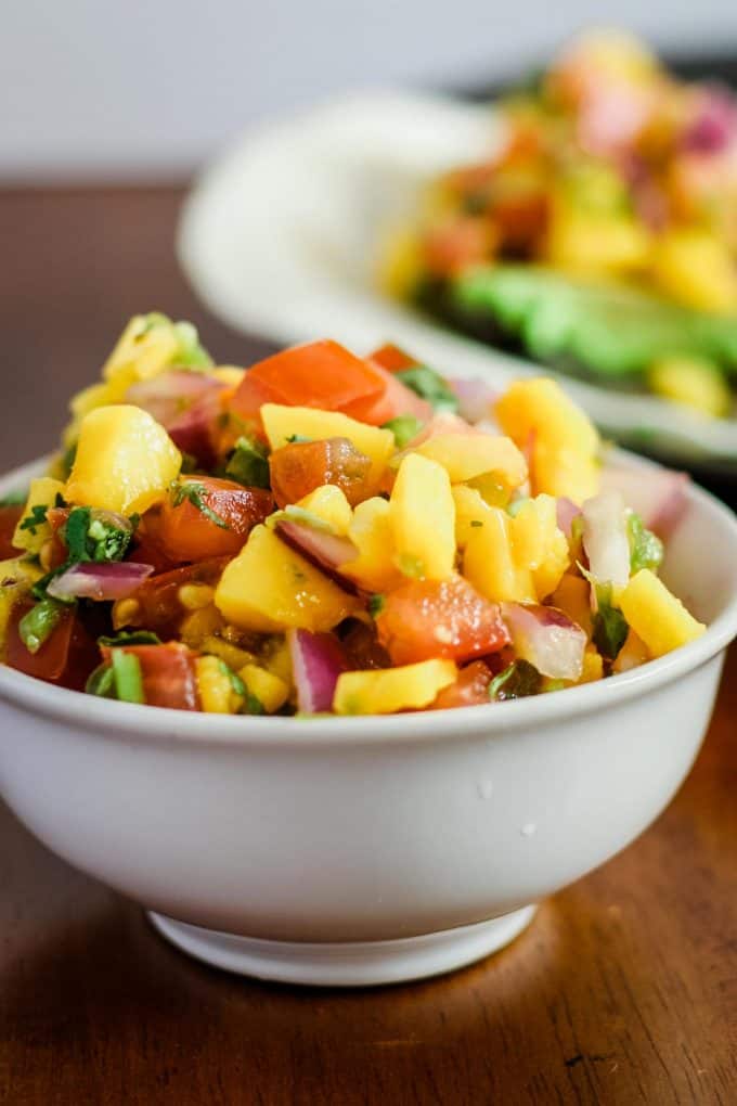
Input: Is the chopped red onion @ <100, 581> less than 20 centimetres away from where the picture was taken? Write 1 for yes and 0 for no.
Output: 0
Input: Depth reading at the chopped cilantro @ <608, 624>? (in centimeters) Just the number.
Output: 33.7
Input: Tell me the distance from the camera to the diced tomato @ <308, 381>. (in centimeters) Just the number.
Output: 36.2
Input: distance camera the spot at pixel <235, 648>
(in centimeters) Just the number.
Output: 32.6
Input: Does the bowl foot @ <345, 952> sit beyond the 81 centimetres mark from the camera? Write 1 for yes and 0 for no.
Output: 0
Input: Depth estimate for the spot at pixel <203, 431>, please. (in centimeters) Just the number.
Output: 36.2
